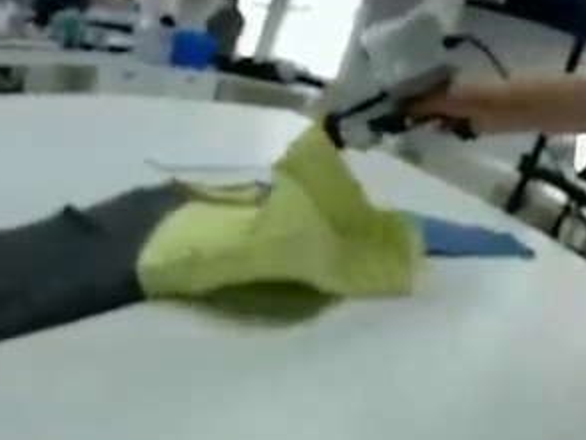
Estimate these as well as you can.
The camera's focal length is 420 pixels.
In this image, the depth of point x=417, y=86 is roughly 35.8 centimeters.
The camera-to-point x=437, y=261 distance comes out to 46.6 centimeters.
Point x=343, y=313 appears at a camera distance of 30.6 centimeters.
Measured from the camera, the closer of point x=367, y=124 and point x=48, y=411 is point x=48, y=411.
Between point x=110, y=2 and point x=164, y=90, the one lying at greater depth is point x=110, y=2.
